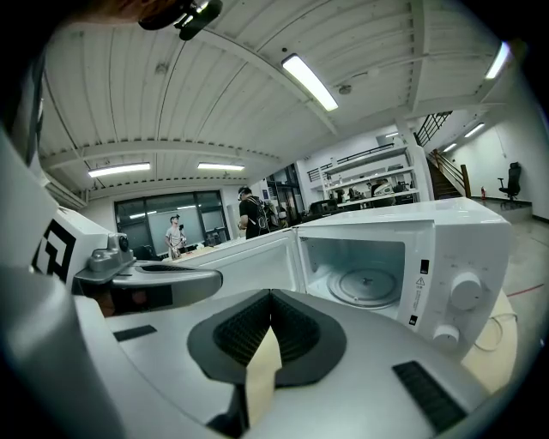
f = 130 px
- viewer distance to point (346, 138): 2.67 m.
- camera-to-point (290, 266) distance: 0.40 m.
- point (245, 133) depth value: 2.39 m.
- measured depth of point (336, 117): 2.21 m.
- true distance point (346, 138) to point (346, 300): 3.81 m.
